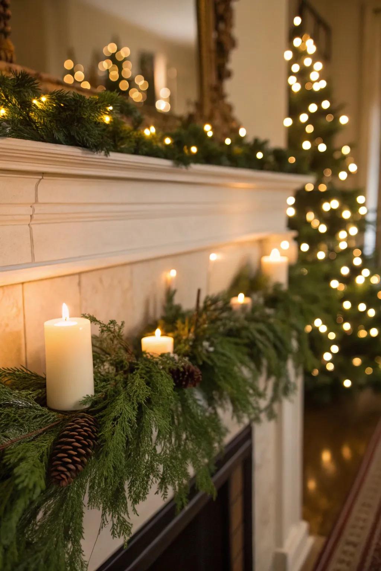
<question>Find the depth of the white pillar candle at pixel 68,361. Report lengths in m.</question>
<answer>~1.2 metres</answer>
<question>Estimate the distance from the camera to the small pine cone at pixel 73,449. Report lengths in m.</question>
<answer>~1.1 metres</answer>
<question>As seen in the photo, which lies farther from the camera: point 219,371 or point 37,241?</question>
<answer>Point 219,371</answer>
<question>How far is point 47,17 from where the picture was taken? Report lengths in m.</question>
<answer>~1.4 metres</answer>
<question>What's the depth of point 15,59 in this frame? Report lengths in m.</question>
<answer>~1.3 metres</answer>
